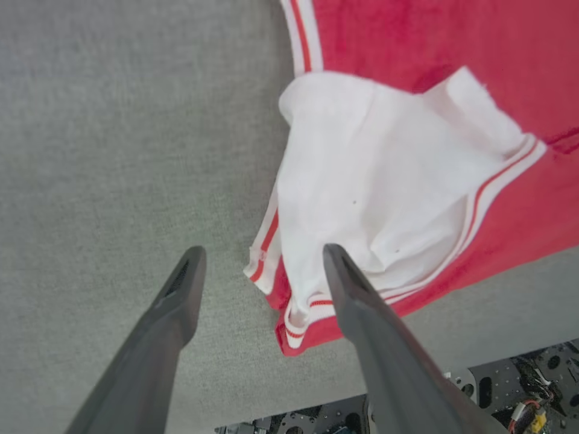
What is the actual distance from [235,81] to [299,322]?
0.13 m

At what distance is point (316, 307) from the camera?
15.8cm

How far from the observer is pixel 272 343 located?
17.4cm

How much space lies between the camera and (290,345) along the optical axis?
16.8cm

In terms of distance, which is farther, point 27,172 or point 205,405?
point 205,405

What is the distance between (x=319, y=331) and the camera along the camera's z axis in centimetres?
16.9

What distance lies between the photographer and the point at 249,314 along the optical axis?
164 mm

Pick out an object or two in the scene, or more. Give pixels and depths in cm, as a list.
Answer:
- crumpled white sleeve (383, 180): 14.3 cm

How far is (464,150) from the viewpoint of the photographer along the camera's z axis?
0.477ft

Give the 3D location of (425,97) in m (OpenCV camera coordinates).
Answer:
(0.063, -0.056, 0.138)

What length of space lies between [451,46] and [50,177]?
7.75 inches

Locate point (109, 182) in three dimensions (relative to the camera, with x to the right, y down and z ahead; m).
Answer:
(-0.086, -0.016, 0.130)

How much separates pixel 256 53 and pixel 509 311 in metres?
0.21

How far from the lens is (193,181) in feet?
0.45

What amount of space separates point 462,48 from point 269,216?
4.71 inches

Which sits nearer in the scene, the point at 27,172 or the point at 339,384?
the point at 27,172

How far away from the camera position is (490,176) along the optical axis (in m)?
0.15
